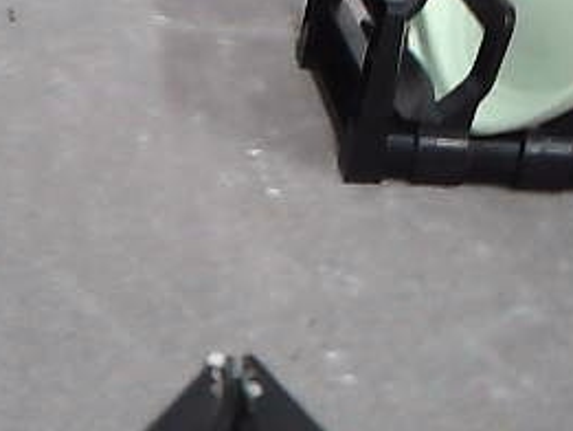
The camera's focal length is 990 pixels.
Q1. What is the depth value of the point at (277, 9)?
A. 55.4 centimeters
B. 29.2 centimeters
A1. A

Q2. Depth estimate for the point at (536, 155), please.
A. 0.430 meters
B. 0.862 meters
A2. A

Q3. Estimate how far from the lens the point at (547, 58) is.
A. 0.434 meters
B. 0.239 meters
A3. A

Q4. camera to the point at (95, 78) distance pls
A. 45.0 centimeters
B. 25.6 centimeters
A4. A

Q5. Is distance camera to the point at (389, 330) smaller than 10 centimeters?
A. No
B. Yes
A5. A

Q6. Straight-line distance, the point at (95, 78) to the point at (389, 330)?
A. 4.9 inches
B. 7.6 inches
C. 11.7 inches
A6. B

